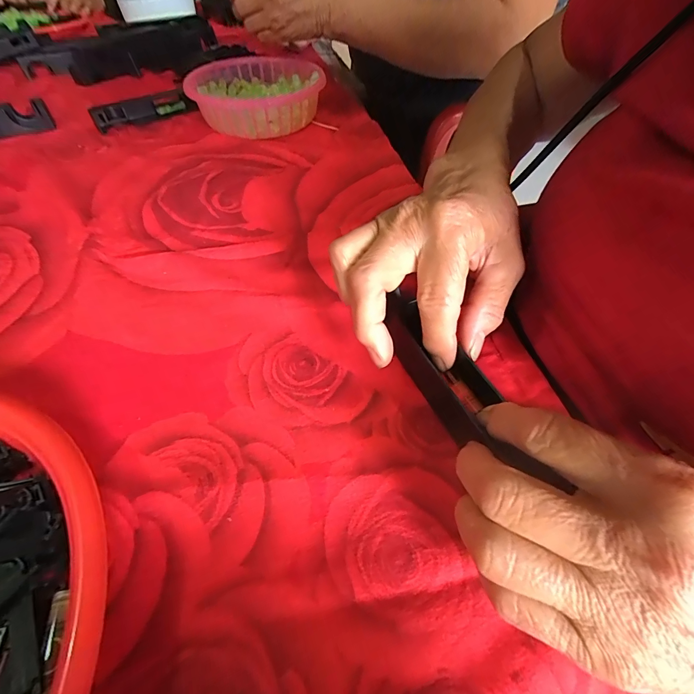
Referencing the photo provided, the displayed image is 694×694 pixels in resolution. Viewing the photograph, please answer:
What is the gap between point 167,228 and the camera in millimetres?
319

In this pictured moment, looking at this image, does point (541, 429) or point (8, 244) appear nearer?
point (541, 429)

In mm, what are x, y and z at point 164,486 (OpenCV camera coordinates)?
(-92, 70, 178)

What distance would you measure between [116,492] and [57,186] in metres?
0.331

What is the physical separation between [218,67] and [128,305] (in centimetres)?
41.2

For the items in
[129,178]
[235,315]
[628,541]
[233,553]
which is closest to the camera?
[628,541]

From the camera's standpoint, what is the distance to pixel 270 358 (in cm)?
23.3

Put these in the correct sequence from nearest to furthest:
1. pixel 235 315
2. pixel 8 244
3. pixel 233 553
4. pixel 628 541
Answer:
pixel 628 541 → pixel 233 553 → pixel 235 315 → pixel 8 244

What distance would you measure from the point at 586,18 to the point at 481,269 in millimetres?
207

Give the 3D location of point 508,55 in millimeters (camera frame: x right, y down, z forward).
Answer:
(147, -265, 322)

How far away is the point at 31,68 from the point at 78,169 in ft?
1.264

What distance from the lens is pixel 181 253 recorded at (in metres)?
0.291

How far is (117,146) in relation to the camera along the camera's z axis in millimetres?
417

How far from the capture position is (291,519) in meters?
0.173

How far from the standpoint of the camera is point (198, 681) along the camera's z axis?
136 mm

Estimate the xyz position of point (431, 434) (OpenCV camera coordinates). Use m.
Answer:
(0.048, 0.050, 0.201)

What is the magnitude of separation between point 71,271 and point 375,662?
1.043 feet

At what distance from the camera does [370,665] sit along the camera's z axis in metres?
0.138

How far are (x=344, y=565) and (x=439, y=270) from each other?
0.148 meters

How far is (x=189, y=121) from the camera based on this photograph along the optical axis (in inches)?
17.91

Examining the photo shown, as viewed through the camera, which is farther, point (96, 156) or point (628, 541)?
point (96, 156)

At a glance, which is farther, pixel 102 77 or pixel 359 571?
pixel 102 77

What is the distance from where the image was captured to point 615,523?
0.113 m
